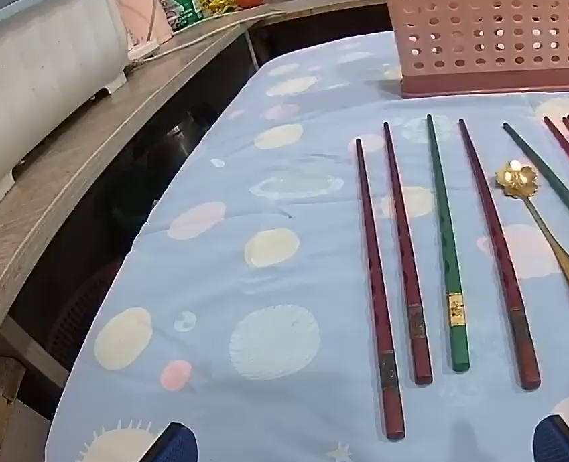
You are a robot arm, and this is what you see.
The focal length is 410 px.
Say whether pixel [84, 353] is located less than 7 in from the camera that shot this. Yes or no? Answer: no
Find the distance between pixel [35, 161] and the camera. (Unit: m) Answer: About 0.409 m.
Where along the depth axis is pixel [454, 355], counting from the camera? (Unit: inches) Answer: 6.2 in, roughly.
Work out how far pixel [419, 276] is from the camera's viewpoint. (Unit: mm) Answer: 203 mm from the camera.
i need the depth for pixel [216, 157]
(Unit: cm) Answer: 38.6 cm.
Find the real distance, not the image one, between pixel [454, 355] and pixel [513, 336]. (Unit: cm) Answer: Somewhere around 3.0 cm.
